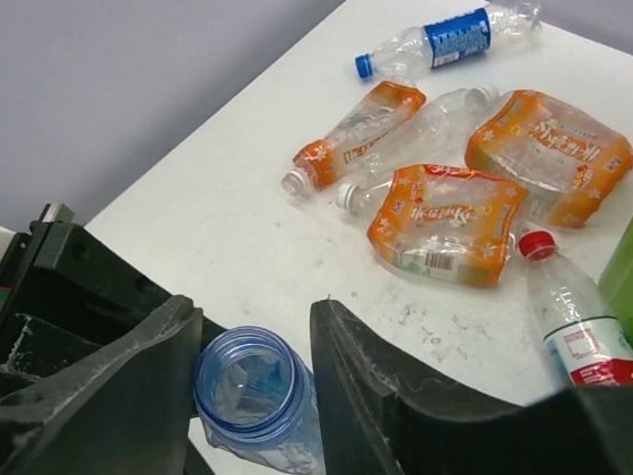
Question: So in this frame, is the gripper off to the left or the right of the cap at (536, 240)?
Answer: Left.

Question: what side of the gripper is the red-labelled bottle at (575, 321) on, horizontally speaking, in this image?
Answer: Right.

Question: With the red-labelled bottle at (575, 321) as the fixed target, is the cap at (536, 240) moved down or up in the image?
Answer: Down.

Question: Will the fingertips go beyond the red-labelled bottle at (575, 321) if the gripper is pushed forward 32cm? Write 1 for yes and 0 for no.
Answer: 1

